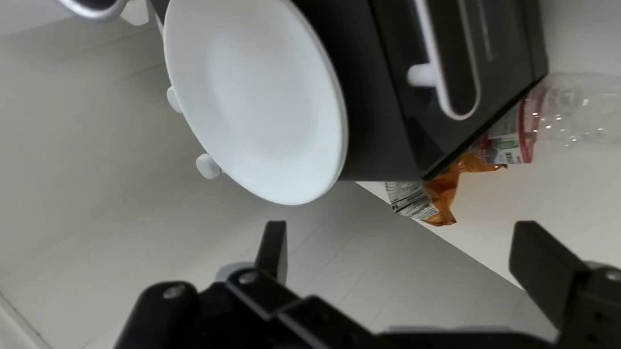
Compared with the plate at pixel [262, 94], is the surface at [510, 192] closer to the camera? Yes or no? no
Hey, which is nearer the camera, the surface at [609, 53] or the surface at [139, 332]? the surface at [139, 332]
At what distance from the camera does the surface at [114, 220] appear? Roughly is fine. 1008mm
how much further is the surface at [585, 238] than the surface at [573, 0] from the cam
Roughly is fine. 77mm
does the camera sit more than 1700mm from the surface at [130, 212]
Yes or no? no
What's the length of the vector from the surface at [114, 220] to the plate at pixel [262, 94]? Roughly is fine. 846mm
